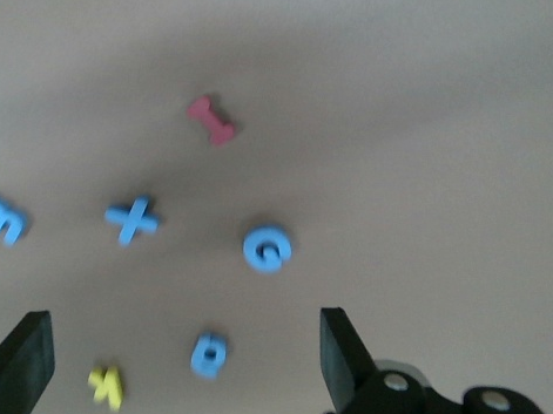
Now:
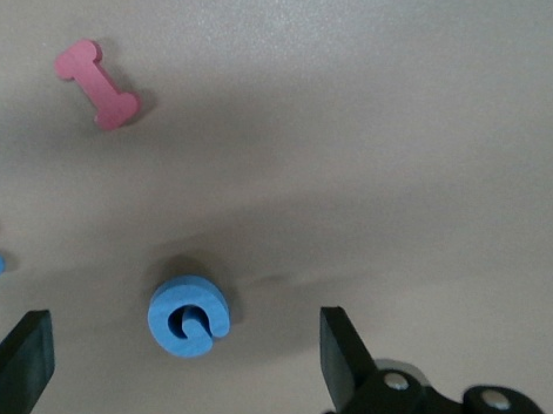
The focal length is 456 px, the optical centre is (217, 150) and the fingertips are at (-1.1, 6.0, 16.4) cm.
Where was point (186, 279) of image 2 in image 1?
[264, 227]
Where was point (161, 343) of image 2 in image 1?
[251, 263]
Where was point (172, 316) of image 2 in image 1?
[257, 248]
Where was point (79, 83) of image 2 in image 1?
[200, 120]
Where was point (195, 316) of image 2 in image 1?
[271, 248]
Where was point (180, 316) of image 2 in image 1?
[261, 247]
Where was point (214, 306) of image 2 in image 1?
[282, 242]
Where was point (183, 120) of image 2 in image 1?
[259, 136]
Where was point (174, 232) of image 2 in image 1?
[256, 200]
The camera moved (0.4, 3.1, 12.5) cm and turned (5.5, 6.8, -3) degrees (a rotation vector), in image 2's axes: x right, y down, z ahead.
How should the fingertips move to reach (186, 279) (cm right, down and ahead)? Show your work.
In image 1: (264, 227)
Lens distortion: small
Without the rotation = (264, 227) rotated by (-5.5, -6.8, 3) degrees = (205, 273)
Disparity in x = 205 - 186 = 19 px
Pixels from centre = 205 - 217 = -12 px
Depth = (focal length · move right - pixels from centre · move ahead) / disparity = (456 · 0.4 - (-12) · 12.5) / 19 = (182.4 - (-150)) / 19 = 332.4 / 19 = 17.5 cm
Right of the camera = (x - centre x) · depth / focal length = (186 - 217) · 17.5 / 456 = -1.2 cm
Down from the camera = (y - centre y) · depth / focal length = (279 - 150) · 17.5 / 456 = 5.0 cm
Offset = (right, down, depth) - fingertips = (-1.2, 5.0, 17.5) - (-1.1, 6.0, 16.4) = (-0.1, -1.0, 1.1) cm
Between the fingers? maybe
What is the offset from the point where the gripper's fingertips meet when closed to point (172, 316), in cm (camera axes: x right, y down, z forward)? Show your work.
In image 1: (257, 248)
Lens distortion: small
Without the rotation = (257, 248) rotated by (-5.5, -6.8, 3) degrees = (197, 295)
Disparity in x = 197 - 172 = 25 px
Pixels from centre = 197 - 217 = -20 px
Depth = (focal length · move right - pixels from centre · move ahead) / disparity = (456 · 0.4 - (-20) · 12.5) / 25 = (182.4 - (-250)) / 25 = 432.4 / 25 = 17.3 cm
Right of the camera = (x - centre x) · depth / focal length = (172 - 217) · 17.3 / 456 = -1.7 cm
Down from the camera = (y - centre y) · depth / focal length = (316 - 150) · 17.3 / 456 = 6.3 cm
Offset = (right, down, depth) - fingertips = (-1.7, 6.3, 17.3) - (-1.1, 6.0, 16.4) = (-0.6, 0.3, 0.9) cm
Between the fingers? maybe
